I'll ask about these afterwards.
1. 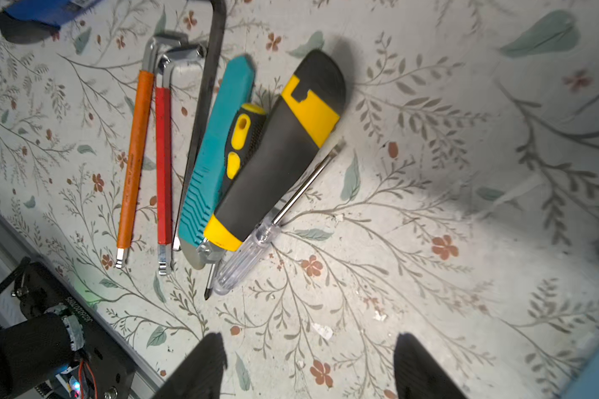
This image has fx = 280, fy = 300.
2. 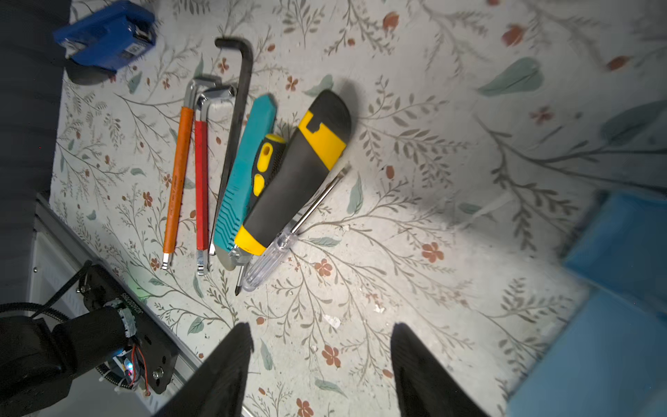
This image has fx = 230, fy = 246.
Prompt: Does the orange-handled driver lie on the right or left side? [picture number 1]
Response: left

